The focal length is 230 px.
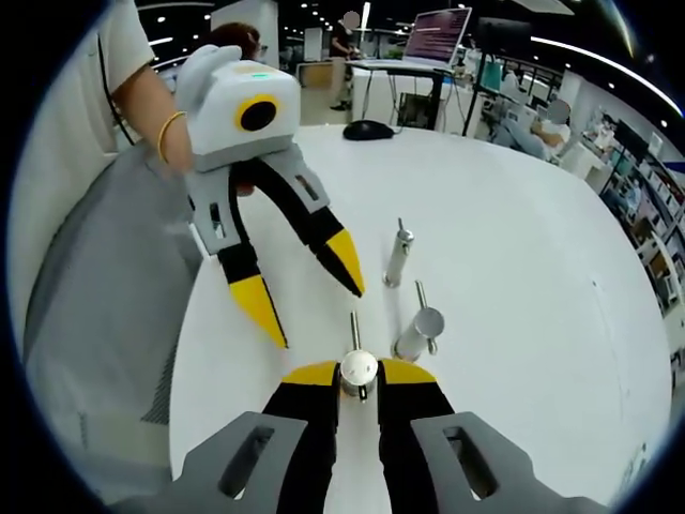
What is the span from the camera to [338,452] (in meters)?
0.124

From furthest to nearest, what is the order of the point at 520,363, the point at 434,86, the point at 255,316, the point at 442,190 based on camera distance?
the point at 434,86, the point at 442,190, the point at 520,363, the point at 255,316

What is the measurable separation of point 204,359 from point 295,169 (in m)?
0.184

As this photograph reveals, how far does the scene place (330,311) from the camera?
0.655ft

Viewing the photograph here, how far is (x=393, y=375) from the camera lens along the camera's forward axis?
0.310 ft

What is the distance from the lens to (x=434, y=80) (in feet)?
1.924

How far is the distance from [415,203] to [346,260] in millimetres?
185

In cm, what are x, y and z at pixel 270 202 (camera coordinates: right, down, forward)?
(-11.6, -8.0, 29.2)

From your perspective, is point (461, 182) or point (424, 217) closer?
point (424, 217)

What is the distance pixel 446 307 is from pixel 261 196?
0.922 feet

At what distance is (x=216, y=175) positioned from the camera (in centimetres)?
12.4

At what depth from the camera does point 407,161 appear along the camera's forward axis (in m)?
0.377

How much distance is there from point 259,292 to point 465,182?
14.58 inches

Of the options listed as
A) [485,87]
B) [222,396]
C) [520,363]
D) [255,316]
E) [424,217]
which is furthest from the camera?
[485,87]

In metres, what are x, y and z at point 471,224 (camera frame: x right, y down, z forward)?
(0.162, -0.050, 0.279)

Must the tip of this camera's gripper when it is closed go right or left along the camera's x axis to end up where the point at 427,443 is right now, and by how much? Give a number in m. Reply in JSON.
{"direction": "right", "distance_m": 0.016}

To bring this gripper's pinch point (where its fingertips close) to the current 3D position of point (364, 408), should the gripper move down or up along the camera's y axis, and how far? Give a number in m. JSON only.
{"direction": "down", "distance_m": 0.052}

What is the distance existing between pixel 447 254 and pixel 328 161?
0.837ft

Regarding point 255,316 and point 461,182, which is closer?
point 255,316

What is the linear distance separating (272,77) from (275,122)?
3.3 centimetres

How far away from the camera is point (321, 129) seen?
0.473 meters

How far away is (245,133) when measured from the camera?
0.365 feet

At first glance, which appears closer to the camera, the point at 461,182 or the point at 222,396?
the point at 222,396

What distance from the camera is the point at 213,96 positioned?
7.8 centimetres

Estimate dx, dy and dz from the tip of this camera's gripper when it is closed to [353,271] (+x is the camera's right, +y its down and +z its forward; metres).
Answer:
(-0.004, -0.054, 0.035)

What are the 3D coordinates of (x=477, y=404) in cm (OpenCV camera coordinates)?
(10.7, 12.4, 14.5)

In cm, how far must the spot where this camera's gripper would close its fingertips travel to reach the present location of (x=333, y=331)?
6.6
